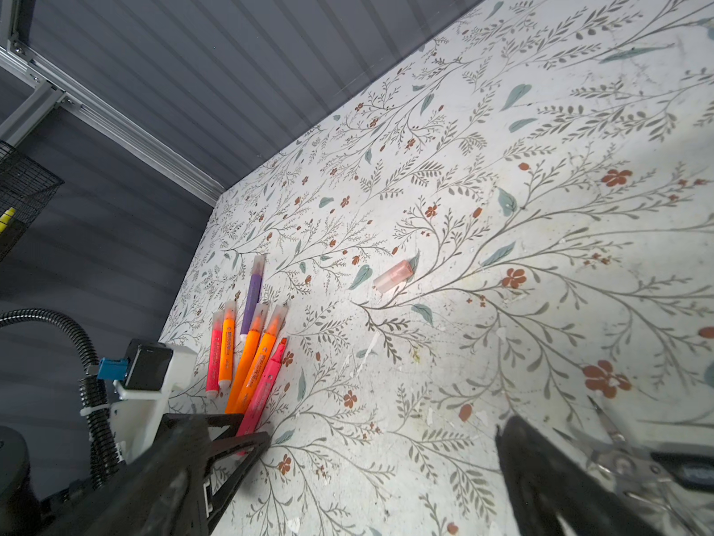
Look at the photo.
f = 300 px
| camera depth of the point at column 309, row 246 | 413 mm |
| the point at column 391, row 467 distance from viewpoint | 216 mm |
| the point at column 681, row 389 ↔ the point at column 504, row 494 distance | 100 mm |
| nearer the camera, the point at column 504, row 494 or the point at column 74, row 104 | The point at column 504, row 494 |
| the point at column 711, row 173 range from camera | 171 mm |
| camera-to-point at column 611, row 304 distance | 175 mm |
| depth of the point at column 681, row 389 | 144 mm |
